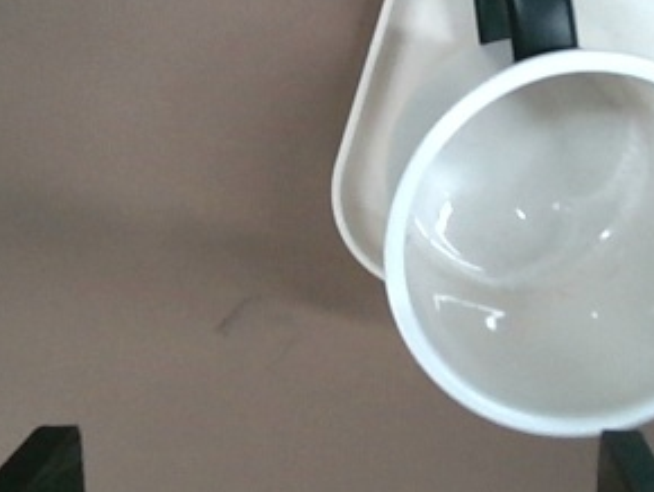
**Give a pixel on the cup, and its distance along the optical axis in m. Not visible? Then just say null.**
582,240, 0.289 m

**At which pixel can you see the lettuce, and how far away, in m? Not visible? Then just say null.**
null

